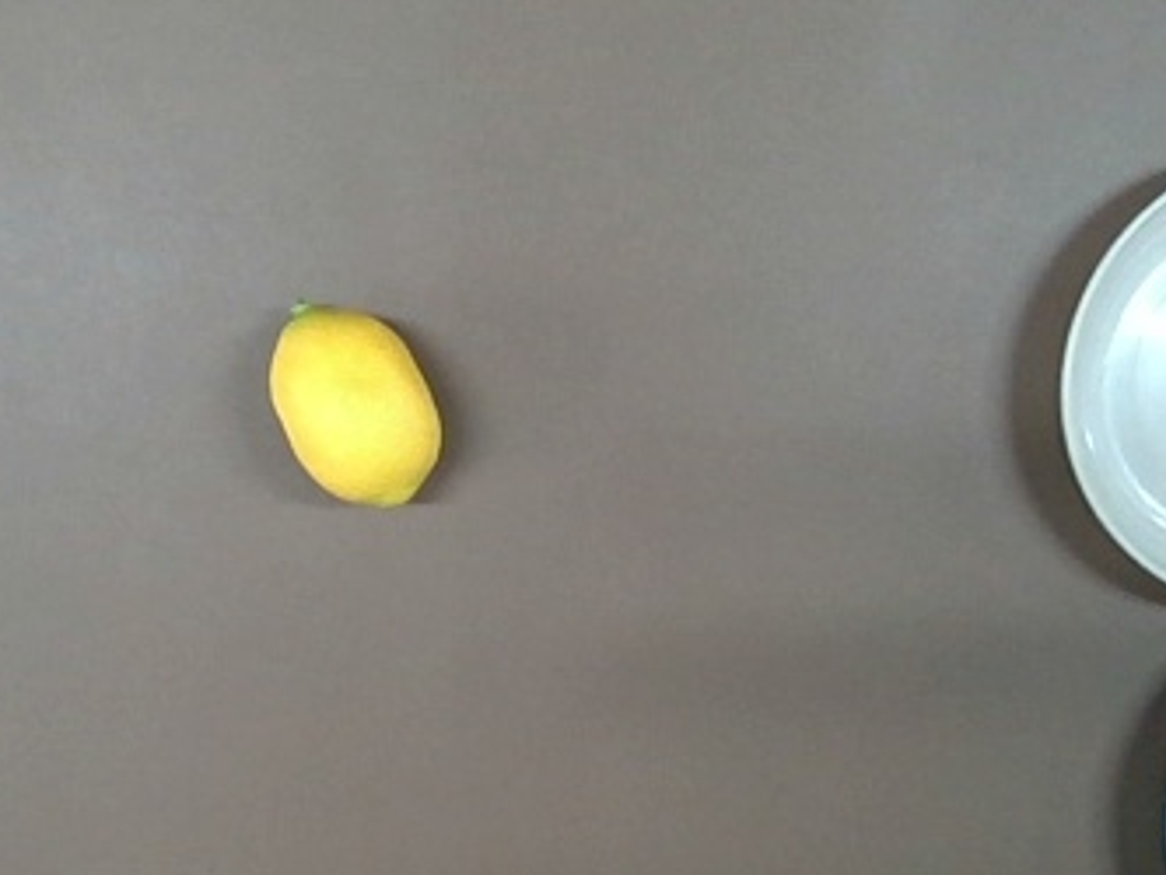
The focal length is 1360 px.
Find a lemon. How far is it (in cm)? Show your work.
Pixel: (351, 400)
Edge pixels: (305, 305), (403, 502)
Size in the image = √((403 - 305)² + (502 - 305)²) = 220 px
True size ≈ 9.1 cm
Depth = focal length × true size / size in the image = 1360 × 9.1 / 220 = 56.3 cm
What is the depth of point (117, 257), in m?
0.60
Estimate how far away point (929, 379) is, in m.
0.59
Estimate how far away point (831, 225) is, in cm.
58.6
